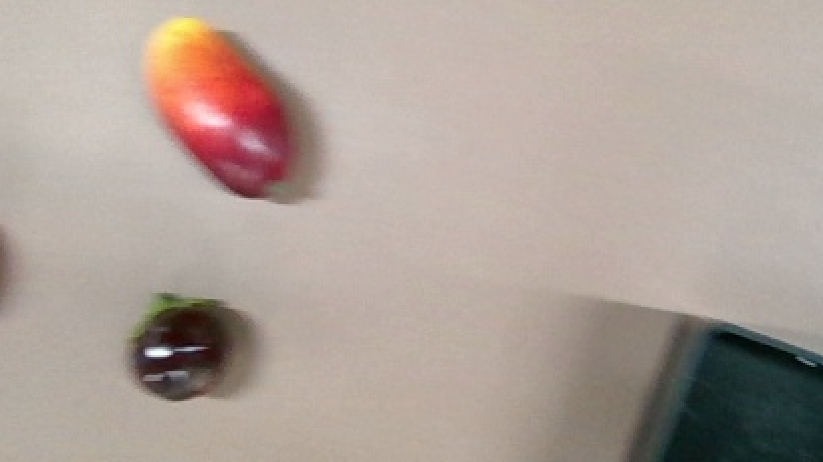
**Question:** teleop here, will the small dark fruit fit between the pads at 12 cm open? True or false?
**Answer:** True

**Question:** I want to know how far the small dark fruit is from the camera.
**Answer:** 47.0 cm

